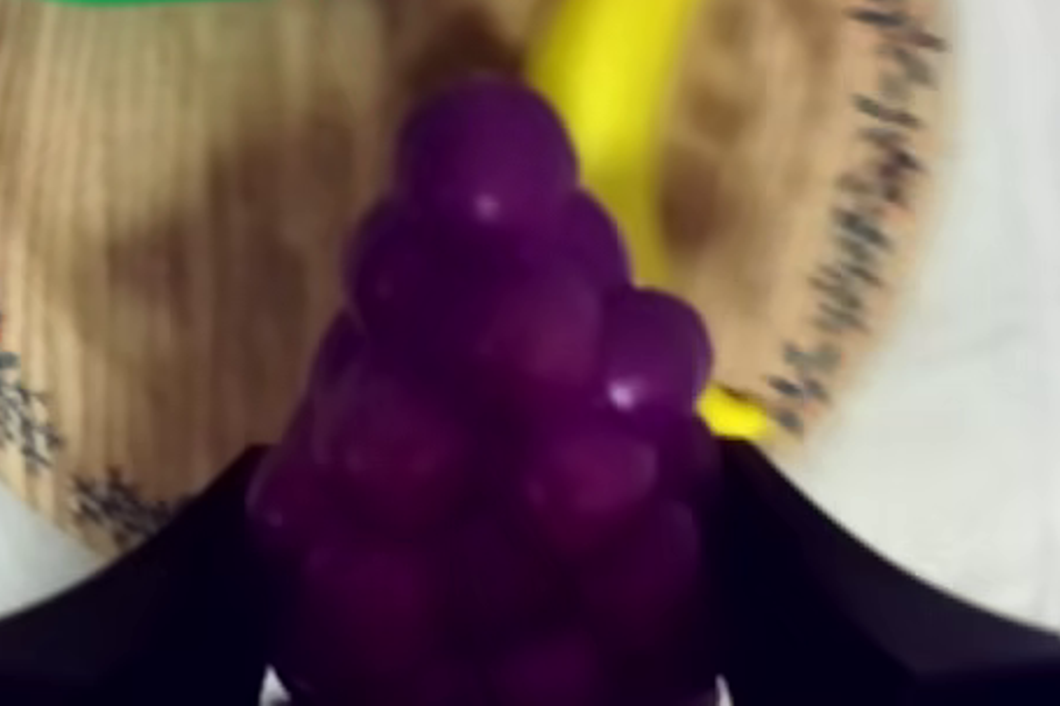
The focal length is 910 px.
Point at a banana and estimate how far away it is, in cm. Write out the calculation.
Location: (606, 47)
Edge pixels: (529, 52), (673, 79)
Apparent size = √((673 − 529)² + (79 − 52)²) = 147 px
Physical size ≈ 3.3 cm
Depth = focal length × physical size ÷ apparent size = 910 × 3.3 ÷ 147 = 20.4 cm
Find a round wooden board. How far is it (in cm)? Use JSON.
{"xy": [117, 159], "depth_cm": 20.6}
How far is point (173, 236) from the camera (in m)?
0.212
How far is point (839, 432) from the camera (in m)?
0.255
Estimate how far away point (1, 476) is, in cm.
20.9
